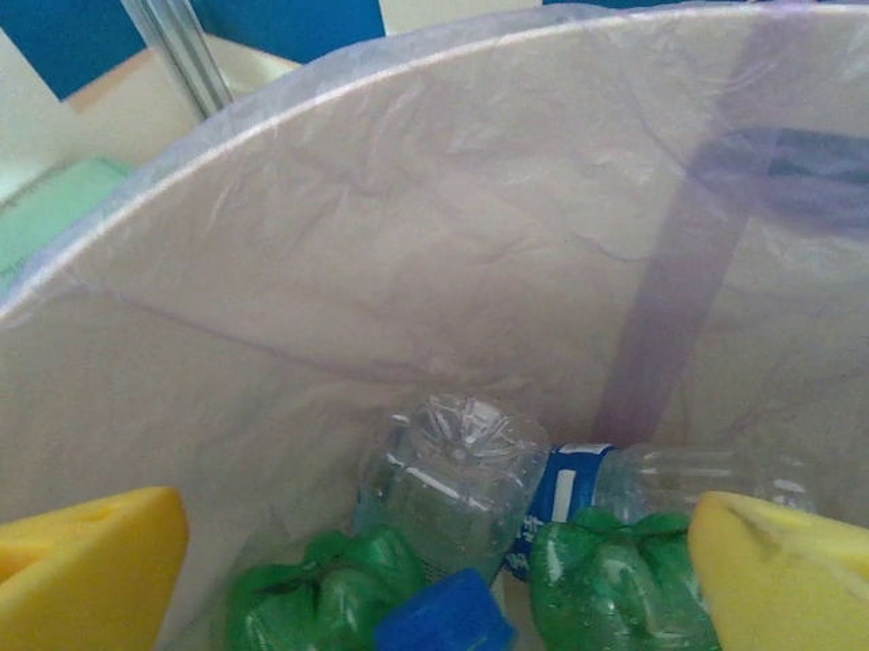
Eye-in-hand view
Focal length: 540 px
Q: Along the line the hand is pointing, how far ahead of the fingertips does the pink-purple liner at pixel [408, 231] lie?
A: 0.066 meters
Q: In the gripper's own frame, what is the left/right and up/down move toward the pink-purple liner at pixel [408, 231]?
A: 0.008 meters left, then 0.032 meters up
